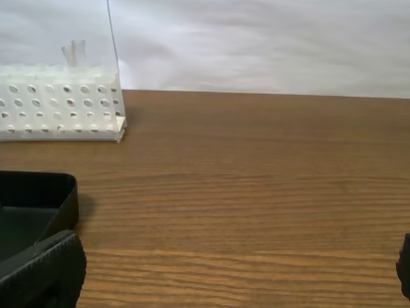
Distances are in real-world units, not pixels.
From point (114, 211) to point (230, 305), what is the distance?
0.536ft

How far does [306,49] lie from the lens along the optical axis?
1.865 ft

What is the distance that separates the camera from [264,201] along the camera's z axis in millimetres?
362

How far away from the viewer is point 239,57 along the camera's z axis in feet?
1.93

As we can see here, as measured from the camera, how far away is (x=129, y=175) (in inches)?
16.19

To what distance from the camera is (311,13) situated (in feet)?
1.75

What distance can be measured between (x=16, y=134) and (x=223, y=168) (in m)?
0.30

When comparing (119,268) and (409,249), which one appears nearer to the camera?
(409,249)

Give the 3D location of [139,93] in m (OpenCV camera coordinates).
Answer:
(-0.119, -0.113, 0.623)

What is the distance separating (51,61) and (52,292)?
62.4cm

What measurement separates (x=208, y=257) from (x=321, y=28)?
0.45 meters

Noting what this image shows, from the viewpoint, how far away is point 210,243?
1.035 ft

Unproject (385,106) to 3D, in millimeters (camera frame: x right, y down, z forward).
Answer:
(332, -88, 565)

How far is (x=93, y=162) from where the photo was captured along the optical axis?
43.6 centimetres

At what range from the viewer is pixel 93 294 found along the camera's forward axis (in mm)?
276

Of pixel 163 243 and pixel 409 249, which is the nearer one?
pixel 409 249

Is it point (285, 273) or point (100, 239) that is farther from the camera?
point (100, 239)
